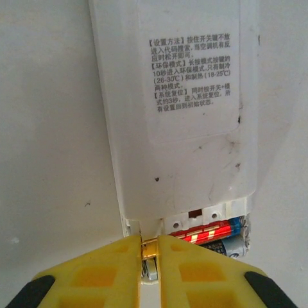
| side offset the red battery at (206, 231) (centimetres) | right by 2 |
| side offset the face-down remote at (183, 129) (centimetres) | right by 1 |
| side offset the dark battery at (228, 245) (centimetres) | right by 3 |
